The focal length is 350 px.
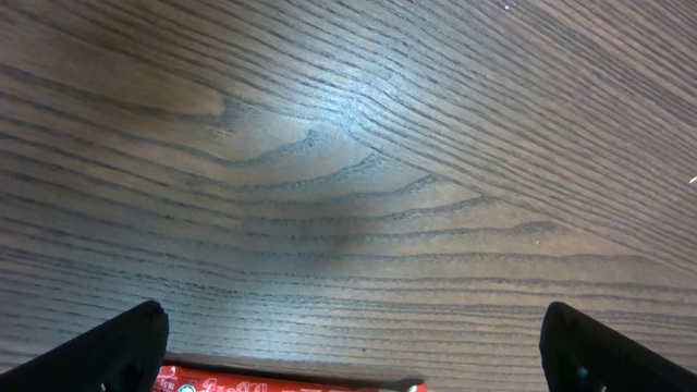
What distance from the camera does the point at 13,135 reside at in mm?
127

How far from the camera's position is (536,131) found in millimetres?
182

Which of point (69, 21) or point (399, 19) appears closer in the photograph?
point (69, 21)

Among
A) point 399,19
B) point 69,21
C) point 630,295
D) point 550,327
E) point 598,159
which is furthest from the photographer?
point 630,295

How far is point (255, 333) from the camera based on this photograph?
172 millimetres

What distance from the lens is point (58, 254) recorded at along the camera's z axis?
5.55 inches

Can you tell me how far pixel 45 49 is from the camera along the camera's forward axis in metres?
0.123

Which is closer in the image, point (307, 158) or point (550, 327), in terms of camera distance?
point (550, 327)

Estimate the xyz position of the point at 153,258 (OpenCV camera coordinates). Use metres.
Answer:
(-0.085, 0.026, 0.151)

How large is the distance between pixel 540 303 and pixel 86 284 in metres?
0.239

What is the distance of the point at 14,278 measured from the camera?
139 mm

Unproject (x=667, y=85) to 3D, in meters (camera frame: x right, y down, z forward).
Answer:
(0.177, -0.062, 0.195)

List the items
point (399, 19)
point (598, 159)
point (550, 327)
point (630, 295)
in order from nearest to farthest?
point (550, 327) → point (399, 19) → point (598, 159) → point (630, 295)

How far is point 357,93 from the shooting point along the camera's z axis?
154 mm

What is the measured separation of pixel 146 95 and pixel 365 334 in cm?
15.2

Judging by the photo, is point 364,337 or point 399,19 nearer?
point 399,19

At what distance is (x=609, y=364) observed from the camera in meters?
0.069

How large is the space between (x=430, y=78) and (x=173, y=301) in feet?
0.503

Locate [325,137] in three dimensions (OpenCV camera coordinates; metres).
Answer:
(-0.011, -0.026, 0.156)

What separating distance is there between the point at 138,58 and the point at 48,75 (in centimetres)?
3.1

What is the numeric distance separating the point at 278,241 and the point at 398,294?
0.231ft

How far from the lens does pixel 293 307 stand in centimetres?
17.3

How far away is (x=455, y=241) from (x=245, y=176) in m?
0.112
